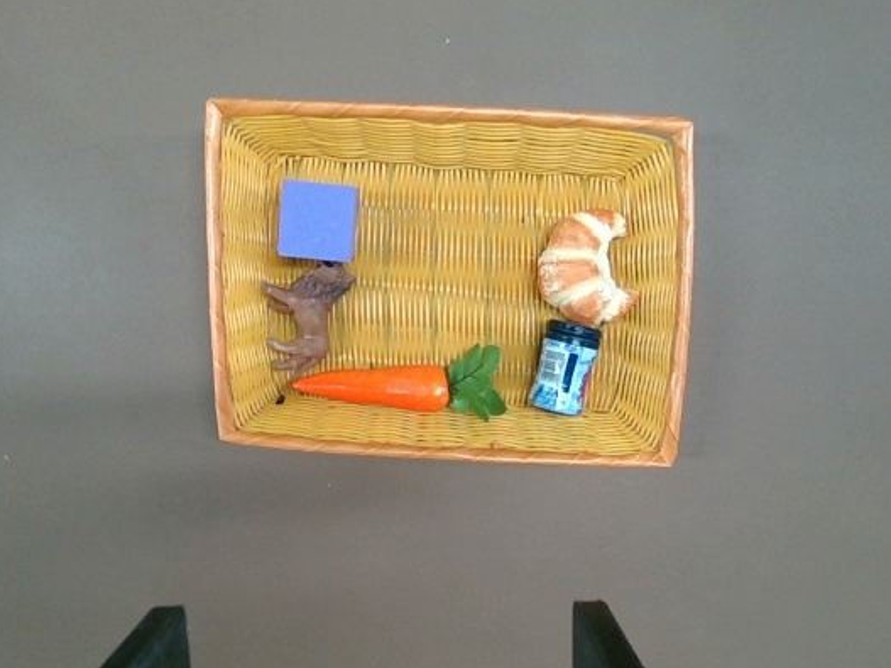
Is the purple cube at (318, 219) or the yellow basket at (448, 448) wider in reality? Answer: yellow basket
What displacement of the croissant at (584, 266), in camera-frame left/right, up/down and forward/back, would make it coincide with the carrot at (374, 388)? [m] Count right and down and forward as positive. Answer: (-0.179, +0.103, +0.037)
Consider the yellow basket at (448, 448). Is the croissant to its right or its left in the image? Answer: right
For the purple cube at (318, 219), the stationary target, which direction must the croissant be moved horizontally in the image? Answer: left
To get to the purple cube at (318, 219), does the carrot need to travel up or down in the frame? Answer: up
